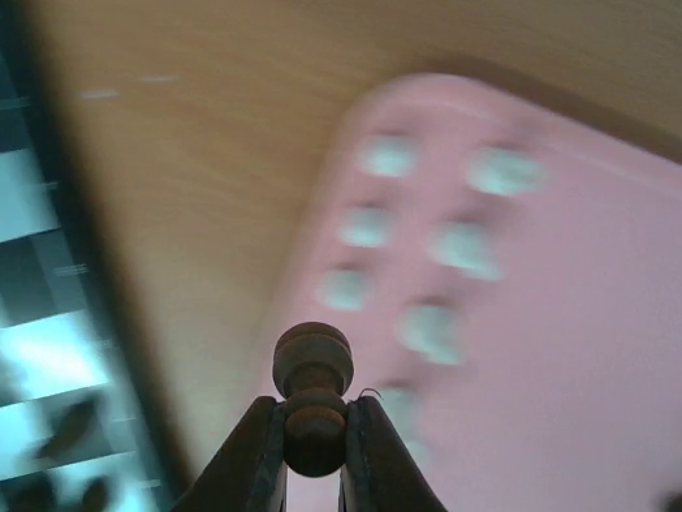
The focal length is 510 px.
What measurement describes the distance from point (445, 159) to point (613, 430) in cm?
13.8

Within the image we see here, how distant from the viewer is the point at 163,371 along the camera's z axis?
0.711ft

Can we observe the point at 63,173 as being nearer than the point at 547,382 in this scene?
Yes

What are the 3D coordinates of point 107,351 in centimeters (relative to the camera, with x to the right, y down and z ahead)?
(-9.3, 3.8, 19.8)

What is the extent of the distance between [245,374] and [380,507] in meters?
0.168

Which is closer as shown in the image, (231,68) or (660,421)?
(231,68)

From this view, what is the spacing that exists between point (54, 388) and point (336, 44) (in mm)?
177

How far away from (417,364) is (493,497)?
0.073 m

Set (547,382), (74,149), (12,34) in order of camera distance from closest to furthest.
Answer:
(12,34) < (74,149) < (547,382)

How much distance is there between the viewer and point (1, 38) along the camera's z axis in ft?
0.567

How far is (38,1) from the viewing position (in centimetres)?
18.5

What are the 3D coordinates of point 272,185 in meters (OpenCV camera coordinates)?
(-0.027, -0.028, 0.201)

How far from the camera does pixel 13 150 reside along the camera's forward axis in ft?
0.593

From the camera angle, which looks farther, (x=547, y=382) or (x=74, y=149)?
(x=547, y=382)

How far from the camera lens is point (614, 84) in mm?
196

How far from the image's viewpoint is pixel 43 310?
0.194 metres

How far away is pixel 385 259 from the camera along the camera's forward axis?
0.675ft

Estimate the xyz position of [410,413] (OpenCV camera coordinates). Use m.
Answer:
(0.029, 0.067, 0.219)

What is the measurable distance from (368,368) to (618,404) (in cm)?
10.7

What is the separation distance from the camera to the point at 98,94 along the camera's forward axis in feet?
0.631

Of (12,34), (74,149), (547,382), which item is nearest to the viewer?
(12,34)

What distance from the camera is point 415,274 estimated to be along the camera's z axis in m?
0.207

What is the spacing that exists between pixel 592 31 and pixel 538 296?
0.337ft
